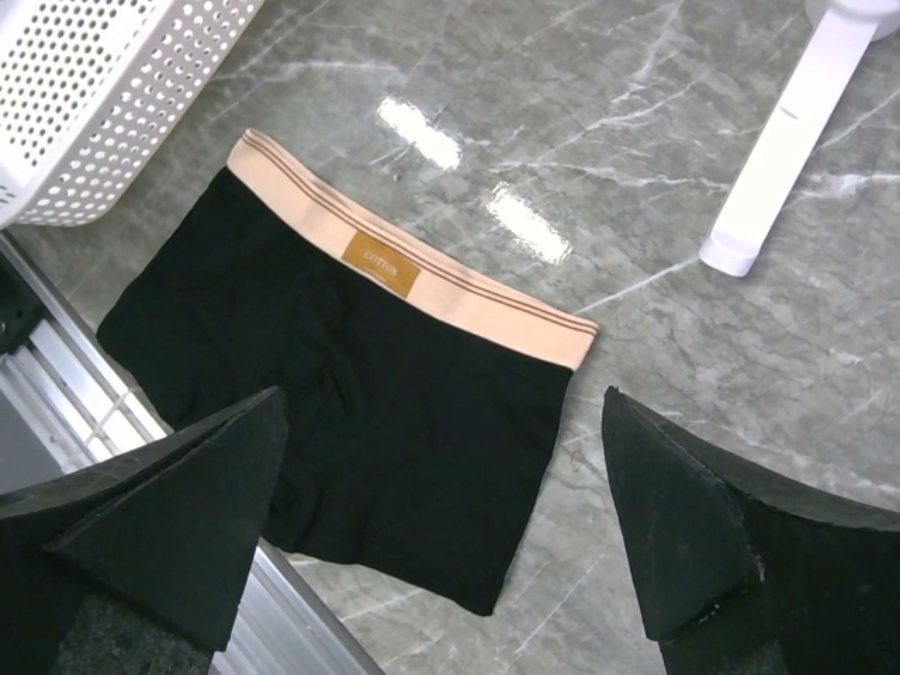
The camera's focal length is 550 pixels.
> How far do I need to slide sideways to line up with the underwear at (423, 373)? Use cm. Tell me briefly.
Approximately 2.0 cm left.
> The waistband is on the left or the right of the end effector? Tell me briefly.
Left, judging by the image.
> How far is the waistband in front of your fingers, counting only the direction they point? Use cm. Tell me briefly.
About 20.9 cm.
